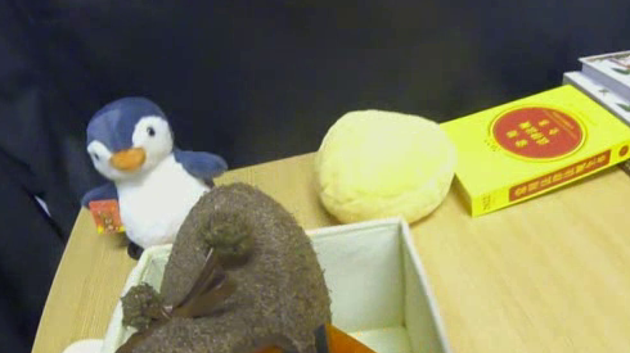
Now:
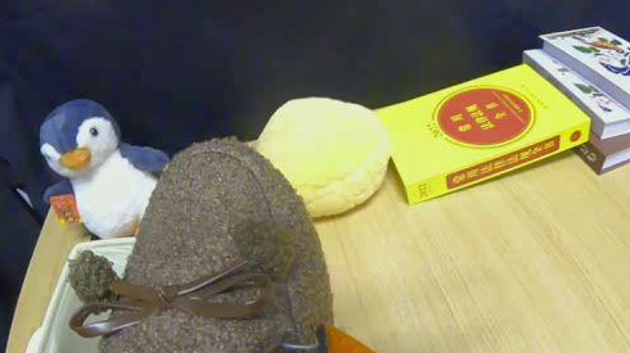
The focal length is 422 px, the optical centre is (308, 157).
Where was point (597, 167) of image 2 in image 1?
out of view
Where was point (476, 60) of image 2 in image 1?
[520, 80]
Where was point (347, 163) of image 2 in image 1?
[419, 174]
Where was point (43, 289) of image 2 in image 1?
[74, 296]
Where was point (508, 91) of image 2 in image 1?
[557, 109]
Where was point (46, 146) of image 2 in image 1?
[96, 145]
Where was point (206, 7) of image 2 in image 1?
[261, 14]
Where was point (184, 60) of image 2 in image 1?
[232, 68]
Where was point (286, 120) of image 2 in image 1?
[347, 130]
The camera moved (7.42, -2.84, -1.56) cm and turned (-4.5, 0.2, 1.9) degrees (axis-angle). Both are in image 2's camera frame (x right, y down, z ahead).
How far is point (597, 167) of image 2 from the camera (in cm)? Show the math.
In image 1: out of view, so can't triangulate
Estimated depth ≈ 46.2 cm
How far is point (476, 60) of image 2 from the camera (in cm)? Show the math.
In image 1: (520, 80)
Lens distortion: too large to triangulate
Estimated depth ≈ 71.4 cm
